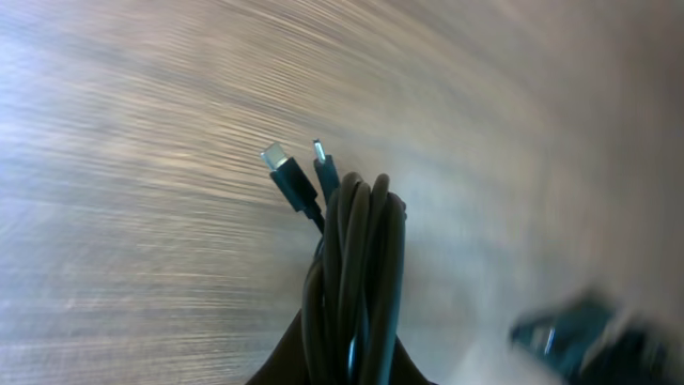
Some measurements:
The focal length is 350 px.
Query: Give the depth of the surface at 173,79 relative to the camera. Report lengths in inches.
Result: 7.0
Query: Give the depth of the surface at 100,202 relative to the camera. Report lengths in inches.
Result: 6.6
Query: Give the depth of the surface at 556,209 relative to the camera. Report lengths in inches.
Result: 14.8
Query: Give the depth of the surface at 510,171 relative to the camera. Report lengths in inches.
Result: 13.0
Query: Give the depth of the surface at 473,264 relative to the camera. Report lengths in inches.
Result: 12.3
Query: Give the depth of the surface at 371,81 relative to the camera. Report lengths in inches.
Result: 9.5
